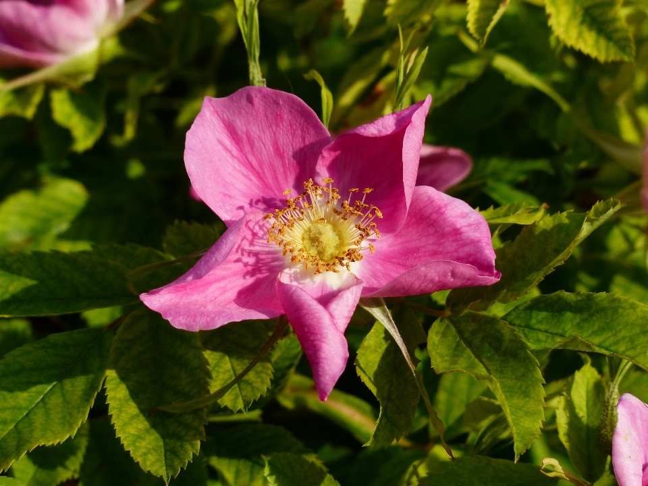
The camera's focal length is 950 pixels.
How far is the yellow pistil disc from me, looking through this camera? Tell me briefly.
It's about 15 cm away.
Please verify whether the lens is less than 20 cm from the pink petal @ (252,150).
yes
What distance separates the green leaf @ (532,257) from the pink petal @ (252,150)? Tell me briefly.
The distance is about 4 cm.
